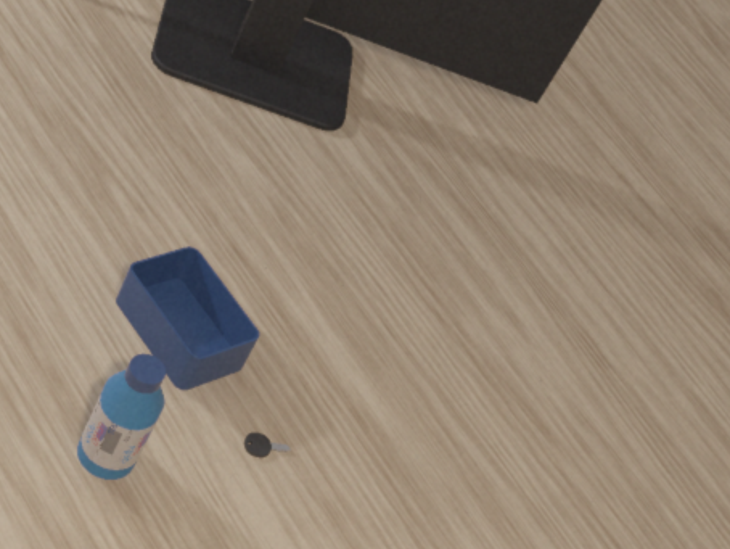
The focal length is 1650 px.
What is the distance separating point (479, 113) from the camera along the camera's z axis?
1.910 m

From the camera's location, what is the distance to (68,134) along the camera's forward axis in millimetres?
1623

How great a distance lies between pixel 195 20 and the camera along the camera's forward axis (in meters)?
1.803

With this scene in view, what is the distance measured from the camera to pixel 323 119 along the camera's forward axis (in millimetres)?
1775

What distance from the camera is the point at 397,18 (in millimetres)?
1765

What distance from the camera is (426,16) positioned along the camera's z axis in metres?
1.761

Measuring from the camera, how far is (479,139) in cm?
187.7

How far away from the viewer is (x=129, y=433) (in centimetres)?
132.8

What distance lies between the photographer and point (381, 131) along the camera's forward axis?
5.963ft
